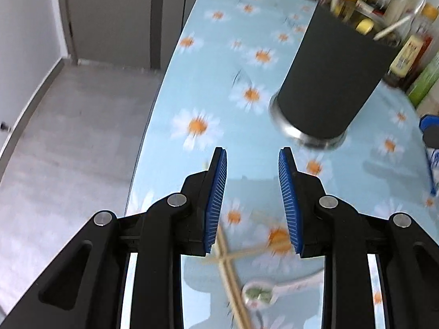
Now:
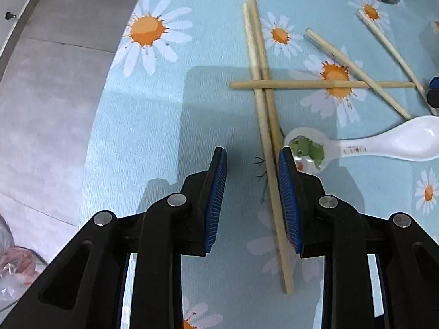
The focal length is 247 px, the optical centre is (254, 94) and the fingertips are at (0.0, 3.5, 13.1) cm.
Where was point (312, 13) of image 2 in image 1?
[260, 190]
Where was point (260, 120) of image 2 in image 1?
[224, 283]
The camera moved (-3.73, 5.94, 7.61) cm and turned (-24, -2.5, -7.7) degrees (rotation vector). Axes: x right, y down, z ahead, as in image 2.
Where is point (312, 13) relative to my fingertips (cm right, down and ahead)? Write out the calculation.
Same point in image 1: (260, 190)
Lens distortion: too large to triangulate
Depth by eye ≈ 18.9 cm
Right of the camera ≈ 4.8 cm
Down from the camera ≈ -6.6 cm
From the fingertips = (right, down, depth) - fingertips = (4.8, -6.6, 18.9) - (0.0, 3.5, 13.1) = (4.8, -10.1, 5.8) cm
Would the fingertips close on that exact spot? no
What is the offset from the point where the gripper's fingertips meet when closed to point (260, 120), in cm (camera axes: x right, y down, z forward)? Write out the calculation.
Same point in image 1: (224, 283)
Lens distortion: too large to triangulate
Depth by eye ≈ 14.2 cm
Right of the camera = (x - centre x) × depth / focal length = (260 - 254) × 14.2 / 247 = 0.3 cm
Down from the camera = (y - centre y) × depth / focal length = (120 - 94) × 14.2 / 247 = 1.5 cm
From the fingertips = (right, down, depth) - fingertips = (0.3, 1.5, 14.2) - (0.0, 3.5, 13.1) = (0.3, -2.0, 1.1) cm
Would the fingertips close on that exact spot? no
